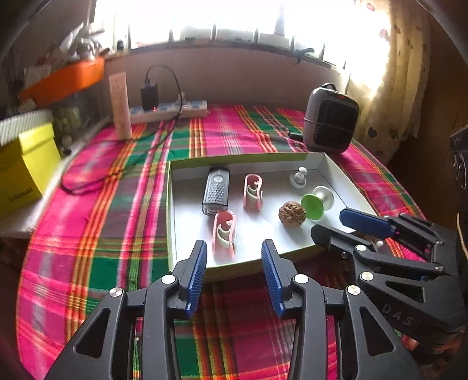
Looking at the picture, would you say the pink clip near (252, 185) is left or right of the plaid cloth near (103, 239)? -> right
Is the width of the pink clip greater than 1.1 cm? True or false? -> True.
